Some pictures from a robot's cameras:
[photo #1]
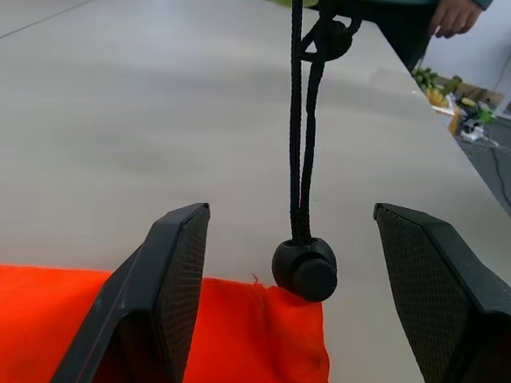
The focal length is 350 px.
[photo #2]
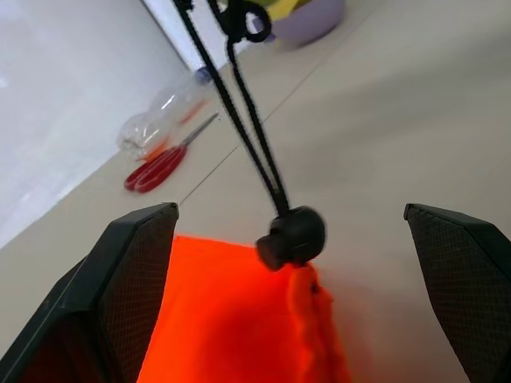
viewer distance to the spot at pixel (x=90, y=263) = 0.07 m
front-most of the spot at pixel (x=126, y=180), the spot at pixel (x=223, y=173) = the spot at pixel (x=223, y=173)
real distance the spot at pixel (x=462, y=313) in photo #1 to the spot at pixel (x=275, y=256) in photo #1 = 0.05 m
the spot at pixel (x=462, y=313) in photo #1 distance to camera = 0.06 m
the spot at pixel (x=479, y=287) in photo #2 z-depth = 0.07 m
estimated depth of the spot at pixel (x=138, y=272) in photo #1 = 0.07 m
